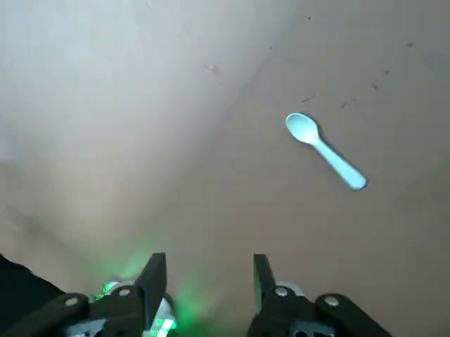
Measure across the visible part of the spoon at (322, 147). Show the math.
Physical span ≈ 15.7 cm
Opposite edges: (290, 115), (362, 187)
Span in pixels = √((362 − 290)² + (187 − 115)²) = 102 px
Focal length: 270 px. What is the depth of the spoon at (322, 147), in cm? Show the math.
Distance = focal length × physical span / span in pixels = 270 × 15.7 / 102 = 41.6 cm
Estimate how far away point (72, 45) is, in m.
0.421
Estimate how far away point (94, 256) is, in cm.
65.0
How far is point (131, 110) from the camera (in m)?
0.446
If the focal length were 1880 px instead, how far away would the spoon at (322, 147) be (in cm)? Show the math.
Distance = focal length × physical span / span in pixels = 1880 × 15.7 / 102 = 289.4 cm
